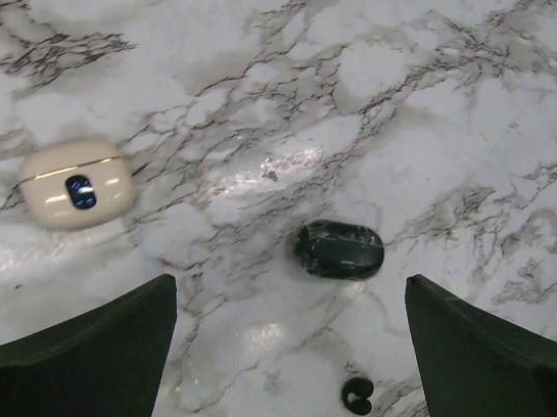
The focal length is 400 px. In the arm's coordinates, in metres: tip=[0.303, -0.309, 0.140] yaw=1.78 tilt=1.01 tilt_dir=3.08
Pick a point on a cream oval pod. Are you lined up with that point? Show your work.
Cream oval pod: at (75, 183)
Where the gripper would land, going straight down: (223, 276)
Offset right in the image ≈ -0.085 m
Offset up in the image ≈ 0.050 m
Image right, in the arm's axes = (cos(yaw), sin(yaw)) = (cos(1.78), sin(1.78)) = (-0.208, 0.978)
Image up, in the arm's axes = (-sin(yaw), cos(yaw)) = (-0.978, -0.208)
Move = offset right × image right + offset up × image up = -0.085 × (-0.208, 0.978) + 0.050 × (-0.978, -0.208) = (-0.031, -0.094) m
Goal = tip + move = (0.303, -0.309) + (-0.031, -0.094) = (0.272, -0.403) m
Length of the move = √((-0.031)² + (-0.094)²) = 0.099 m
Lined up (within 0.02 m)? 0.099 ≥ 0.02, so no
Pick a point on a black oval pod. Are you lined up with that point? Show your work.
Black oval pod: at (331, 249)
Where the gripper would land, going straight down: (223, 276)
Offset right in the image ≈ 0.066 m
Offset up in the image ≈ 0.018 m
Image right, in the arm's axes = (cos(yaw), sin(yaw)) = (cos(1.78), sin(1.78)) = (-0.208, 0.978)
Image up, in the arm's axes = (-sin(yaw), cos(yaw)) = (-0.978, -0.208)
Move = offset right × image right + offset up × image up = 0.066 × (-0.208, 0.978) + 0.018 × (-0.978, -0.208) = (-0.031, 0.061) m
Goal = tip + move = (0.303, -0.309) + (-0.031, 0.061) = (0.272, -0.248) m
Length of the move = √((-0.031)² + 0.061²) = 0.068 m
Lined up (within 0.02 m)? 0.068 ≥ 0.02, so no
